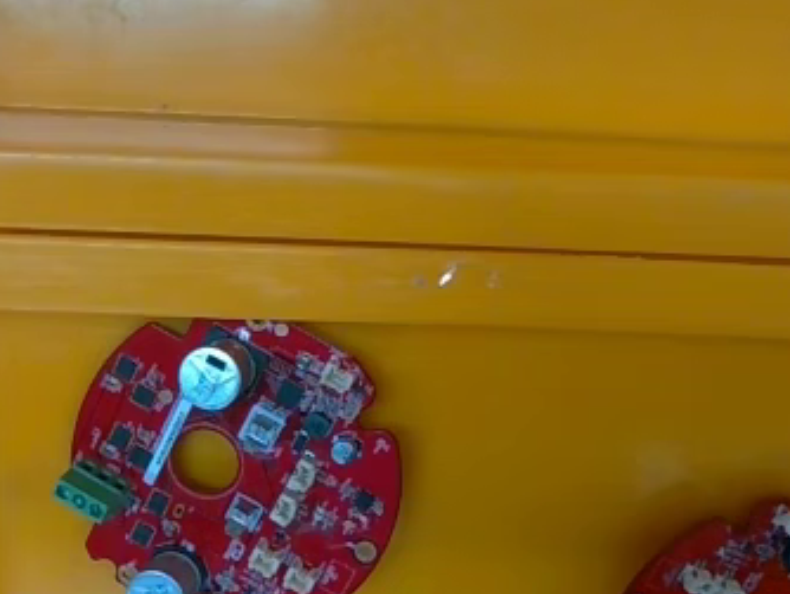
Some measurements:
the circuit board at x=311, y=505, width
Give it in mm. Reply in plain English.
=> I'd put it at 91 millimetres.
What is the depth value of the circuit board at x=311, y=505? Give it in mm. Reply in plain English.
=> About 253 millimetres.
